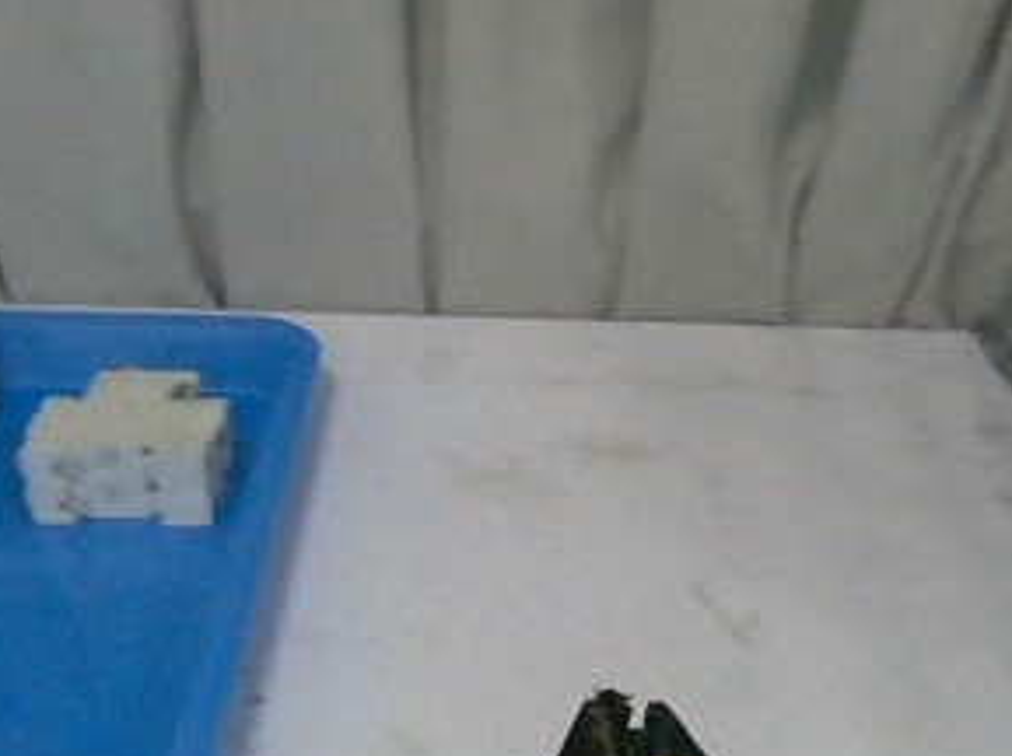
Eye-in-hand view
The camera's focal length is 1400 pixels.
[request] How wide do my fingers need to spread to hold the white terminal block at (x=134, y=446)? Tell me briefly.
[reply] Around 0.082 m, I'd say.
